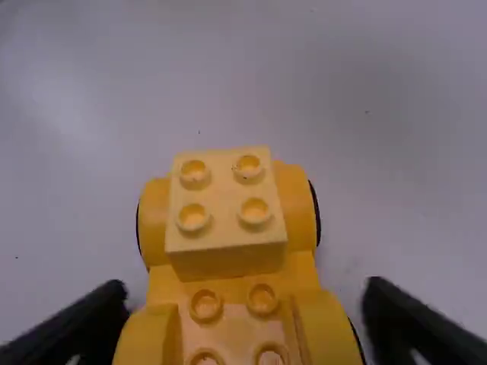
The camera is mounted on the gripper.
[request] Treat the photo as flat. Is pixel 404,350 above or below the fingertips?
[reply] Below.
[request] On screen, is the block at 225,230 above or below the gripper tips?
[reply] Above.
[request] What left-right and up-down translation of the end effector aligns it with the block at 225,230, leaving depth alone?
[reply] Left 0.6 centimetres, up 2.9 centimetres.
